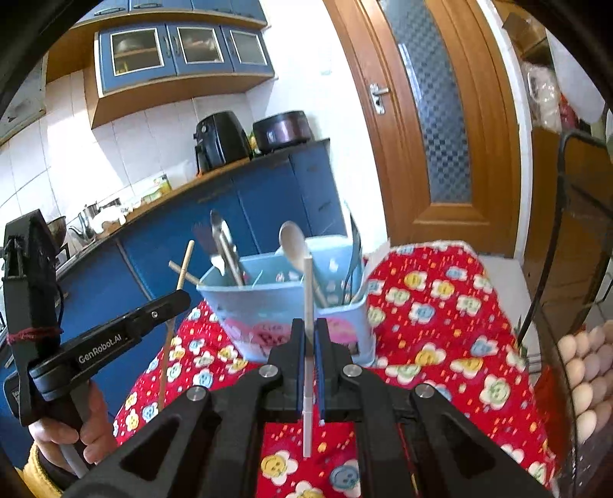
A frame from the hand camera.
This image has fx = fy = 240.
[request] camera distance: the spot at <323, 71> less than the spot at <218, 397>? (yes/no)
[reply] No.
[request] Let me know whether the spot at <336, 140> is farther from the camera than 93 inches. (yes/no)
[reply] No.
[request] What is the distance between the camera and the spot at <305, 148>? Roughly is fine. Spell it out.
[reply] Forty-five inches.
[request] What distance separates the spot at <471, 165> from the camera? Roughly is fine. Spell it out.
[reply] Thirty-seven inches.
